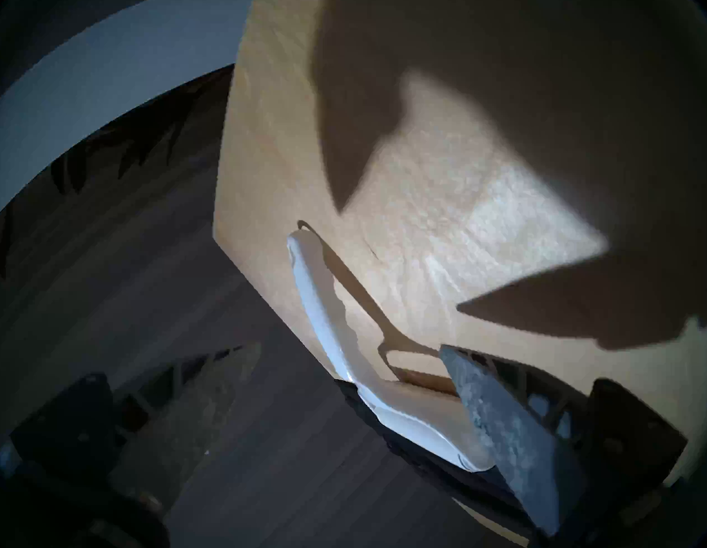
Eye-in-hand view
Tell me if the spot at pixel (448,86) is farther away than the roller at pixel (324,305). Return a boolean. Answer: False
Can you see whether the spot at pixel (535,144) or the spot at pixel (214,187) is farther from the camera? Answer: The spot at pixel (214,187).
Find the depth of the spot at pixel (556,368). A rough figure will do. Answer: 11 centimeters.
